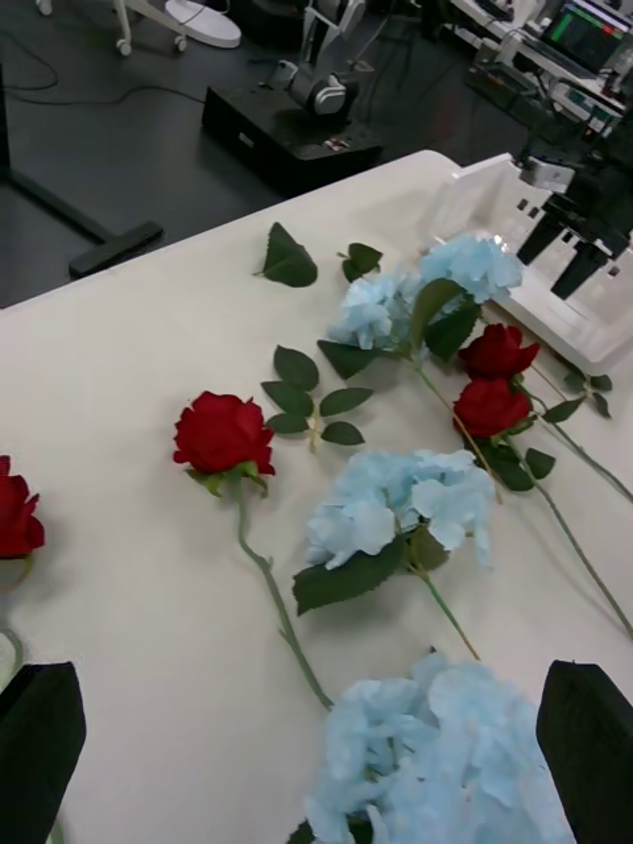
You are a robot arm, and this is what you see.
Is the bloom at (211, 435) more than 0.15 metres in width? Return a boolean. false
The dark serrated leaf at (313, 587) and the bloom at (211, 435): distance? approximately 0.141 metres
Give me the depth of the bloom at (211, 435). approximately 0.414 metres
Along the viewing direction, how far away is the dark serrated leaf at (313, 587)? approximately 0.376 metres
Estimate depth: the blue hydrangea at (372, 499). approximately 0.414 metres
